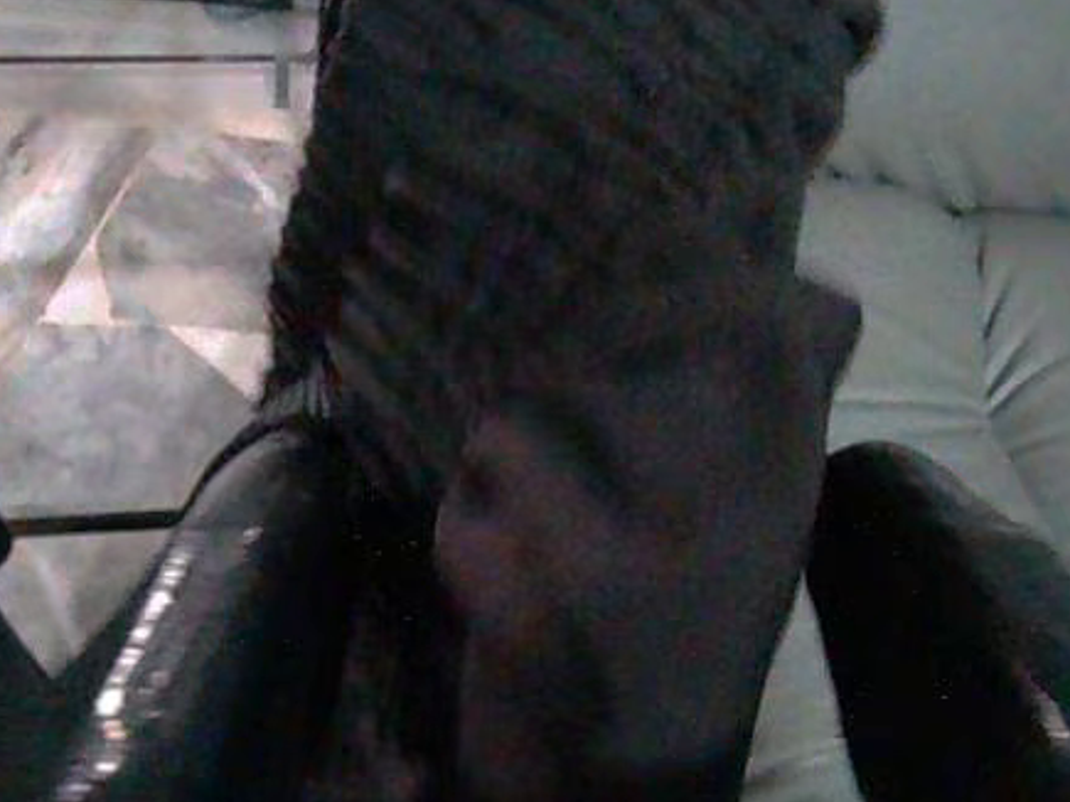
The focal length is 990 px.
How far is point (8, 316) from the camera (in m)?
0.94
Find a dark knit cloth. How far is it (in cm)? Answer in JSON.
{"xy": [606, 30], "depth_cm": 8.2}
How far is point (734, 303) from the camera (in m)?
0.08
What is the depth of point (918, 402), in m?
0.48
